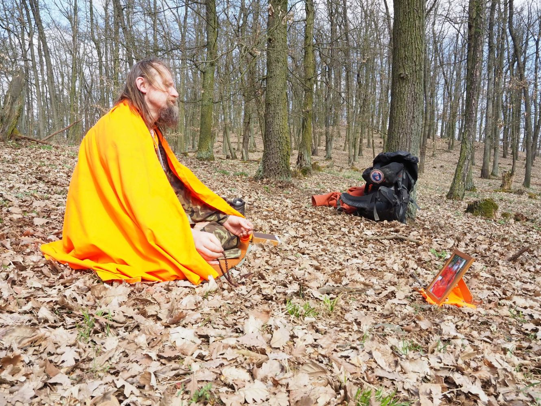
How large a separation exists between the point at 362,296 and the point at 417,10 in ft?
18.4

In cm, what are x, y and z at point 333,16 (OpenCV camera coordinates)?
(299, -881, 1605)

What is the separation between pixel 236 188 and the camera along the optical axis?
811 centimetres

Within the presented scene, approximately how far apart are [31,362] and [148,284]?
106cm

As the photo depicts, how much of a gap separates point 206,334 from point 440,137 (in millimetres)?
40686

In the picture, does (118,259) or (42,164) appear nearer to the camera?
(118,259)

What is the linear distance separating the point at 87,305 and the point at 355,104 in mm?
22729

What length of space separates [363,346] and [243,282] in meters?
1.27

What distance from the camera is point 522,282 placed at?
13.5 ft

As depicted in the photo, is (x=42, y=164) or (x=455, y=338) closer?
(x=455, y=338)

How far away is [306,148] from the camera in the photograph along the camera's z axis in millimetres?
12470

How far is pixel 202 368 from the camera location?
1916 mm

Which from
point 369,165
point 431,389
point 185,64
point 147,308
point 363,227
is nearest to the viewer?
point 431,389

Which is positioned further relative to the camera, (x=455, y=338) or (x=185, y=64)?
(x=185, y=64)

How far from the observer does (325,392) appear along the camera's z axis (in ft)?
6.07

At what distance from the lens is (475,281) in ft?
12.8

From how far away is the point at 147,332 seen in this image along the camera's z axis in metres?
2.20

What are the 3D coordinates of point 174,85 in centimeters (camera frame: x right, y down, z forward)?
(-87, -107, 310)

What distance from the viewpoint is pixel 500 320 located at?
3032 millimetres

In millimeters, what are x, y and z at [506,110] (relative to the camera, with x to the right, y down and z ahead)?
(18536, -7277, 26572)

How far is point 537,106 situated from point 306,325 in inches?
1271

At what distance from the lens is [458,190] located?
12.1 metres

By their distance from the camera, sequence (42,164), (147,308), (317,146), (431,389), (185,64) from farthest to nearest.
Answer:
(317,146), (185,64), (42,164), (147,308), (431,389)
